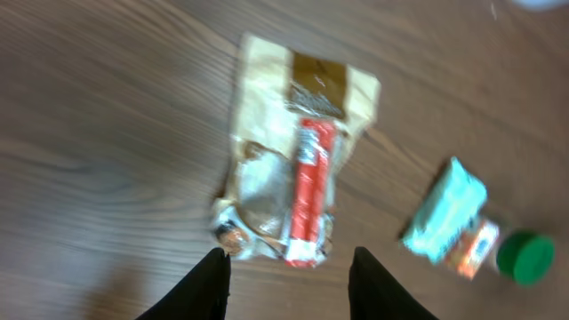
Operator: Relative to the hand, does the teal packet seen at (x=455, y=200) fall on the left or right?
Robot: right
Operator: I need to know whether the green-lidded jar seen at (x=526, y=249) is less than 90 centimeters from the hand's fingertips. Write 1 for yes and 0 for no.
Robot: 1
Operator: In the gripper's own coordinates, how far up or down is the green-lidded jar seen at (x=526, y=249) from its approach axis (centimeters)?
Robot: down 17.5 centimeters
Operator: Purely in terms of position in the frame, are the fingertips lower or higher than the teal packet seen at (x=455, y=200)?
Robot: lower
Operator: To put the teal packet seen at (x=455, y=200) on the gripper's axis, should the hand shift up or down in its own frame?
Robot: down
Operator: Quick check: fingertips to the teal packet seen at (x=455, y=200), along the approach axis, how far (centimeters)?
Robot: 23.9 centimeters
